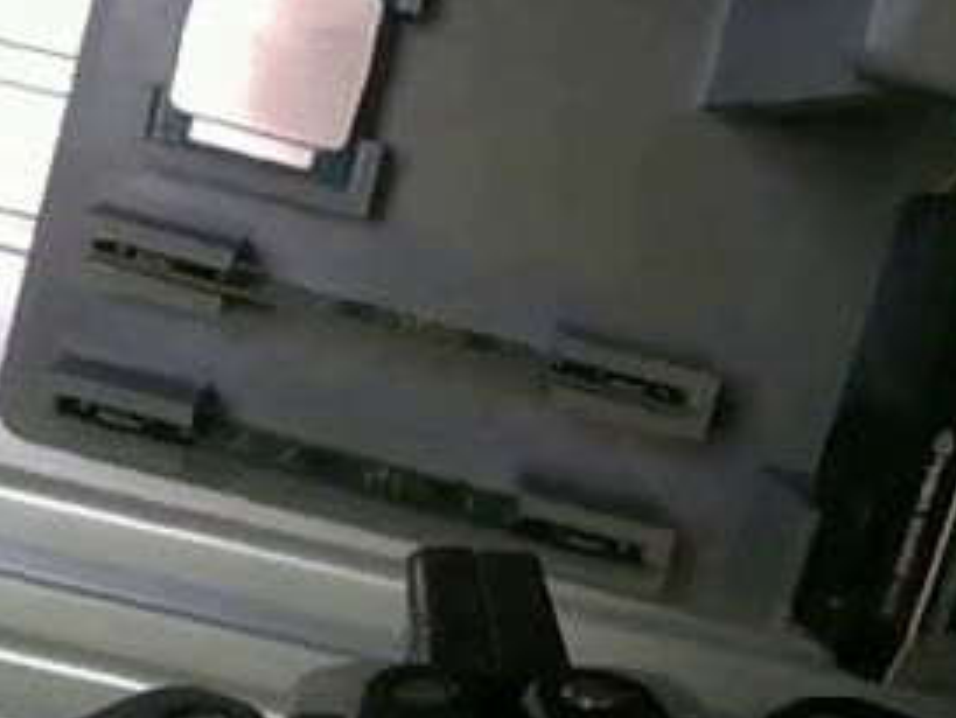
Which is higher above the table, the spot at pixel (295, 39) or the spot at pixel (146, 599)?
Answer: spot at pixel (295, 39)
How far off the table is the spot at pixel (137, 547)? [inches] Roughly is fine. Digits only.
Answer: 0
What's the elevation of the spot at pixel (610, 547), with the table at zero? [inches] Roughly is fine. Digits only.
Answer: 1
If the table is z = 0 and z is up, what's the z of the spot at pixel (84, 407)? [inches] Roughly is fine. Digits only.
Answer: 1
